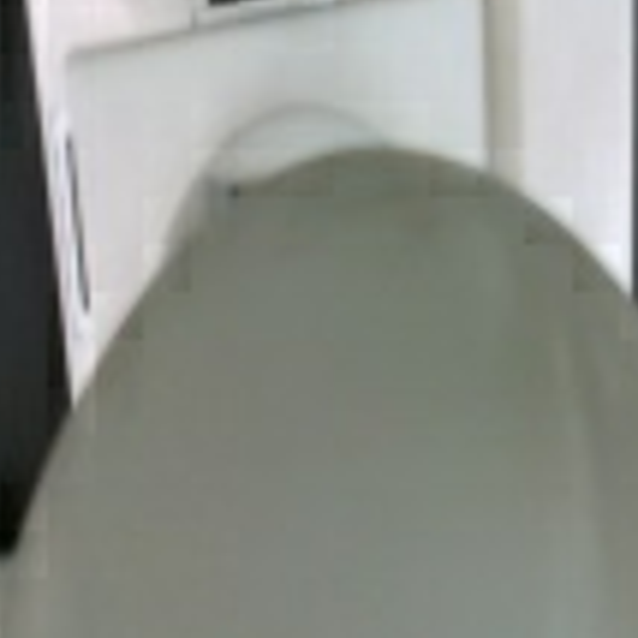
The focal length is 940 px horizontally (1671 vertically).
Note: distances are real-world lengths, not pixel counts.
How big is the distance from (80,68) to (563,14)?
0.278 ft

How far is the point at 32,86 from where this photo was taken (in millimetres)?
185

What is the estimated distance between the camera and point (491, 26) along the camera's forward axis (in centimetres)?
17.5

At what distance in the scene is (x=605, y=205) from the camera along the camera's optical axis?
17.1 cm

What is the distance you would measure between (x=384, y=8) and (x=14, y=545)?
11.8cm

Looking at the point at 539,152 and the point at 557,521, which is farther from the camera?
the point at 539,152

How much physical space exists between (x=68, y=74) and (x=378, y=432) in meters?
0.07

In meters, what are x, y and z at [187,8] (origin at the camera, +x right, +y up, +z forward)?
(-0.023, 0.030, 0.162)

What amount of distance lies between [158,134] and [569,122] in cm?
7.9

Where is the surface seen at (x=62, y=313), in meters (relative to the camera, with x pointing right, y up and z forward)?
(-0.052, 0.001, 0.194)

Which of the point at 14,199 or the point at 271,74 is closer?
the point at 271,74

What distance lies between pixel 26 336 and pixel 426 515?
0.14 meters

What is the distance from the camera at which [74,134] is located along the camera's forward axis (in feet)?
0.41

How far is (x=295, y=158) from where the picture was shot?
126mm

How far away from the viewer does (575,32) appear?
16.4cm

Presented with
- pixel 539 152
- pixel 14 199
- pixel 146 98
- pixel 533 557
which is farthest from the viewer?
pixel 14 199

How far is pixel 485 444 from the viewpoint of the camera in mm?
67

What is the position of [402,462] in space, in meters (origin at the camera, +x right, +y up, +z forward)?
(0.006, -0.006, 0.067)

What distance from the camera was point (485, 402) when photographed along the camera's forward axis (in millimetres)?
68

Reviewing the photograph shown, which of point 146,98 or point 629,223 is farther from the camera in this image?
point 629,223

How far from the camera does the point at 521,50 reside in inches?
6.43

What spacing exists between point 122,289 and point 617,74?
91 millimetres

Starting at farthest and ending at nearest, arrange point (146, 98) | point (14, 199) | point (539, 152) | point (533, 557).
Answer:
point (14, 199) → point (539, 152) → point (146, 98) → point (533, 557)
